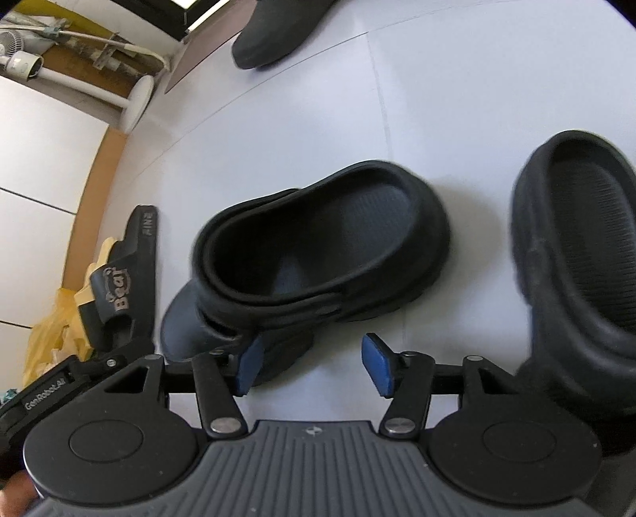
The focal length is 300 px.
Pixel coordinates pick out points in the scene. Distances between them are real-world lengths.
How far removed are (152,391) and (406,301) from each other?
5.78 inches

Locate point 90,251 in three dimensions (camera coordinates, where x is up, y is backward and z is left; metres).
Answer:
(0.052, -0.699, 0.685)

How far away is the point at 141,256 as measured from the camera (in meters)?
0.401

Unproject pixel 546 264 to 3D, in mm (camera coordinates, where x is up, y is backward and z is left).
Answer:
(2, -99, -100)

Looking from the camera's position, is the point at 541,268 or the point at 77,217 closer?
the point at 541,268

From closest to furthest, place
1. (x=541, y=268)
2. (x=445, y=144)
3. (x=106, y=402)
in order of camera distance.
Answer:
1. (x=106, y=402)
2. (x=541, y=268)
3. (x=445, y=144)

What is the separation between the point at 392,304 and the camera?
0.172 meters

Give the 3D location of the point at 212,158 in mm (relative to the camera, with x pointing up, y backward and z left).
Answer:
(161, -393, 151)

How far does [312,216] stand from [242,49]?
0.365m

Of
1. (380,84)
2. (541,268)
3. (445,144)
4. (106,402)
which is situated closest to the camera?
(106,402)

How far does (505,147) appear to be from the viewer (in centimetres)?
17.5

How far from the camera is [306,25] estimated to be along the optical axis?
0.330 meters

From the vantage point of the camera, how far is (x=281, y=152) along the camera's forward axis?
1.010 ft

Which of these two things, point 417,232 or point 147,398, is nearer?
point 147,398

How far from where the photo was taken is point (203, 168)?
1.320ft

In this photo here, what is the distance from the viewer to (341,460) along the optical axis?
0.047m

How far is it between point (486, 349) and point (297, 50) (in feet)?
1.475

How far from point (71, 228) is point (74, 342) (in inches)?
14.50

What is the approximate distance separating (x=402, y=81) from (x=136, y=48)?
108.8 cm

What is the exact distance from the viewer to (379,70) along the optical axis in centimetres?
25.8

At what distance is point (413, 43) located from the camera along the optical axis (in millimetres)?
242

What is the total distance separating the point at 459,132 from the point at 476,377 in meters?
0.201

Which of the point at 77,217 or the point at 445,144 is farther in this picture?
the point at 77,217
